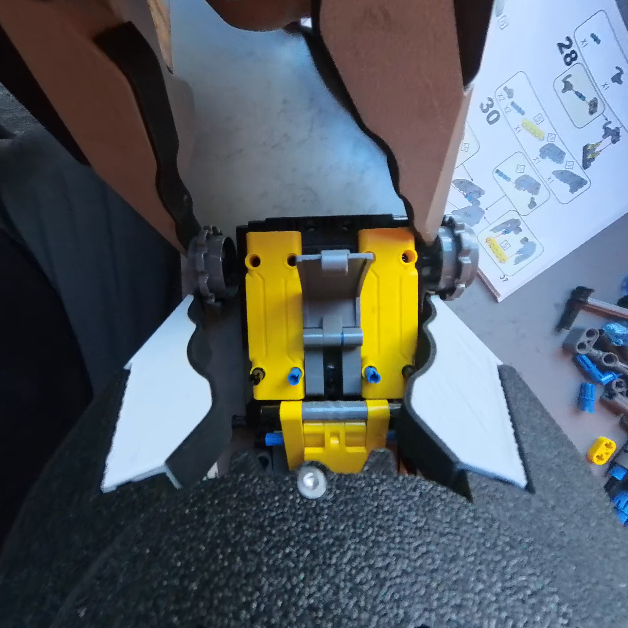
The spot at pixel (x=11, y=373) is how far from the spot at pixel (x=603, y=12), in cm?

45.0

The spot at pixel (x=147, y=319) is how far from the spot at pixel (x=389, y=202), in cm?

24.9

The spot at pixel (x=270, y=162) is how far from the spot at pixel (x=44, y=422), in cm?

29.7

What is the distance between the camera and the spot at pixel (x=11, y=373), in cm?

21.8

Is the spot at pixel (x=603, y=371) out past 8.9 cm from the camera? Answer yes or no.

Yes.

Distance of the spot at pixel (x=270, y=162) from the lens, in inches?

5.8

